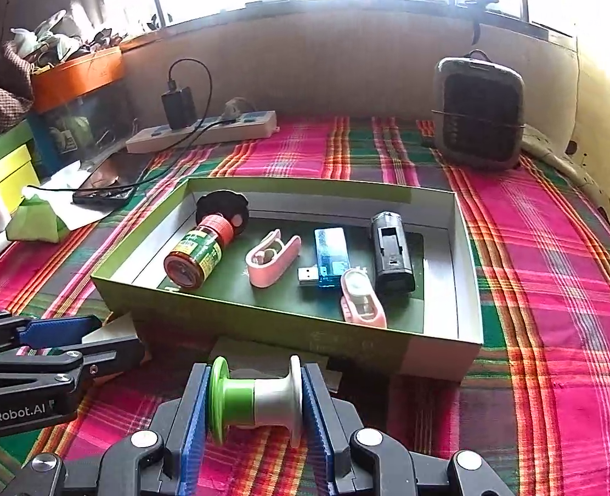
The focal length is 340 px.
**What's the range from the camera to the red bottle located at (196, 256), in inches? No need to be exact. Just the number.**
8

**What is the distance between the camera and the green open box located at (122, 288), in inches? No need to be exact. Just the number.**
7

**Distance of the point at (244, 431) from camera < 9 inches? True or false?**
true

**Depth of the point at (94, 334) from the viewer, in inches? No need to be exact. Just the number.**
7

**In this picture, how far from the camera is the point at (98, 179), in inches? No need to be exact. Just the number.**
15

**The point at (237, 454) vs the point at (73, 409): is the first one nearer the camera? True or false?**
false

